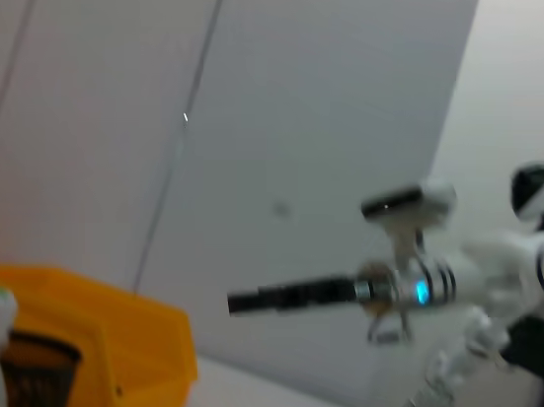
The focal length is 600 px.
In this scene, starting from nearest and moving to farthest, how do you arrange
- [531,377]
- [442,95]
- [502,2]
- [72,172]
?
1. [72,172]
2. [442,95]
3. [531,377]
4. [502,2]

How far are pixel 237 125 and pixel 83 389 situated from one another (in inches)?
22.35

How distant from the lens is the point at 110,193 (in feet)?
2.763

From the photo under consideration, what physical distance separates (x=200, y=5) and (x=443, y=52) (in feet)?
1.252

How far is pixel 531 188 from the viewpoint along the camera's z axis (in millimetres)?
2040

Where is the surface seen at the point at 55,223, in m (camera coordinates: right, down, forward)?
(-0.268, 0.025, 0.745)

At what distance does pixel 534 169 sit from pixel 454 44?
130.9cm

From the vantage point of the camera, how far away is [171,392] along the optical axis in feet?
1.832

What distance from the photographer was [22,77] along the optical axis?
632 millimetres

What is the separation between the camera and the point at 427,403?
6.385 feet

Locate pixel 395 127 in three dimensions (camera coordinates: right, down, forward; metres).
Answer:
(0.186, -0.115, 0.914)

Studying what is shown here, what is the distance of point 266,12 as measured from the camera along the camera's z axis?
0.982 metres

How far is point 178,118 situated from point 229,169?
0.118 metres

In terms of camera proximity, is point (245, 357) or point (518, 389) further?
point (518, 389)

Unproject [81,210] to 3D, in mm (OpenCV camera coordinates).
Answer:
(-250, 9, 787)

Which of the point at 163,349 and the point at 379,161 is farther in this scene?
the point at 379,161

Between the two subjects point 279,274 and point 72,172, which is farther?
point 279,274

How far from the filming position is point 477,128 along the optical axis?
8.620 ft

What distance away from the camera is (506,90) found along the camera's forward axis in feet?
8.660

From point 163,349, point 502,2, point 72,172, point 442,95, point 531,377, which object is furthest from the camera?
point 502,2

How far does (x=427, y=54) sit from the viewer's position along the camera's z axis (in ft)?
3.000

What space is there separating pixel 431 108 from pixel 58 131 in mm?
530

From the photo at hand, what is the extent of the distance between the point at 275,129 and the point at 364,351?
368 millimetres
